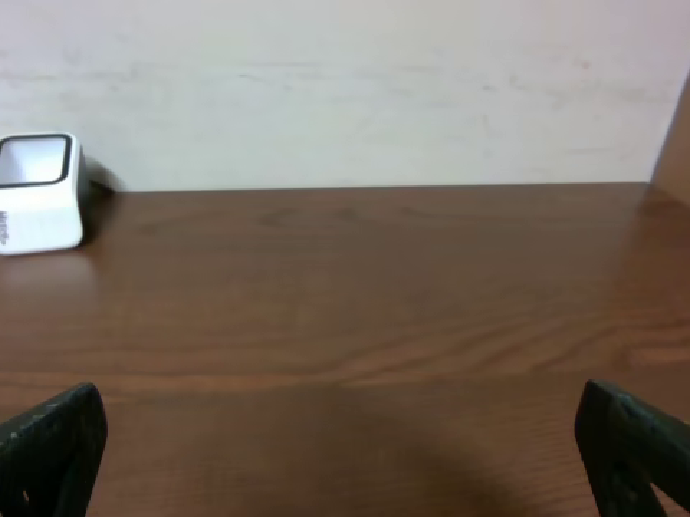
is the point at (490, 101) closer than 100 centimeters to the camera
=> yes
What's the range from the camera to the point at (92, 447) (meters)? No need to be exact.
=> 0.08 meters
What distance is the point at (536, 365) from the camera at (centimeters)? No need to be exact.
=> 34 centimeters
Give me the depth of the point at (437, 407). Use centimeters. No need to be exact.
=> 31 centimeters
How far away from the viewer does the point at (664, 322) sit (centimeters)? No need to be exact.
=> 39 centimeters
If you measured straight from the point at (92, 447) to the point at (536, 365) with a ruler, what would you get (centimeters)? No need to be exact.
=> 32 centimeters
